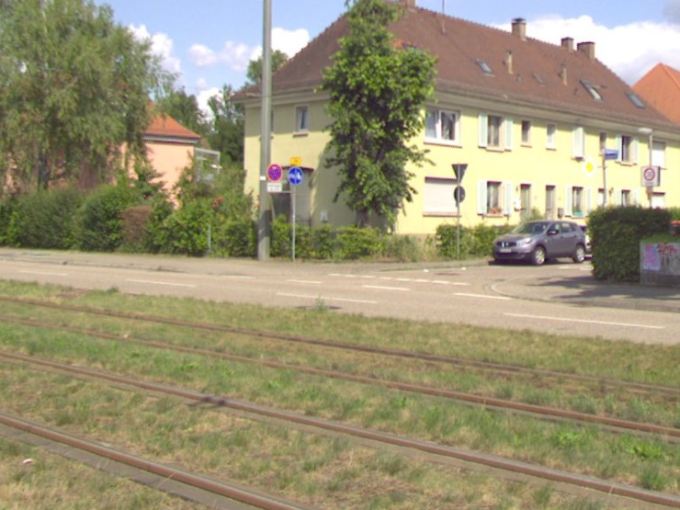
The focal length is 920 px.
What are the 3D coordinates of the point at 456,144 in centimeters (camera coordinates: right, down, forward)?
(482, -441, 3714)

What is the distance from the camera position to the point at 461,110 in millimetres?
37258

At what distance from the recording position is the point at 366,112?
31.4 metres

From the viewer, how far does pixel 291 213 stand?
38.2 meters

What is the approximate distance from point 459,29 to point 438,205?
9854 mm

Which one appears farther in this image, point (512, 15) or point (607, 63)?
point (607, 63)

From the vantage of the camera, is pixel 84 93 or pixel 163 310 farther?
pixel 84 93

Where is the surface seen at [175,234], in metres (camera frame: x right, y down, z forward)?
(-6.35, -0.83, 36.99)

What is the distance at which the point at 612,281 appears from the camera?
20.1 metres

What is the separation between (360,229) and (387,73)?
523 centimetres

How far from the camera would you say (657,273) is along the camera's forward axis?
21208 millimetres

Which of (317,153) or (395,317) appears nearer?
(395,317)

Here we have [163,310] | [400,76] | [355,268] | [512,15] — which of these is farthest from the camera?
[512,15]

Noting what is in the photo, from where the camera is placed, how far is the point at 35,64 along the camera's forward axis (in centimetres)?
4658

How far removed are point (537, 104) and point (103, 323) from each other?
31.6 meters

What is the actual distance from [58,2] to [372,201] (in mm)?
23303

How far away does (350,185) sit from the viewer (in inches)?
1242

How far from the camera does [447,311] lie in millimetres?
13885

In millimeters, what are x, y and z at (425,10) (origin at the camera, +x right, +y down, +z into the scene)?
(3947, -10881, 41193)

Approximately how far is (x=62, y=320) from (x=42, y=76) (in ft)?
123

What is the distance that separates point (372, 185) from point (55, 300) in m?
17.3

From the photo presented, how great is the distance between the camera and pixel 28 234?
1838 inches

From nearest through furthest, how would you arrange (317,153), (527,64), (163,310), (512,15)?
1. (163,310)
2. (317,153)
3. (527,64)
4. (512,15)
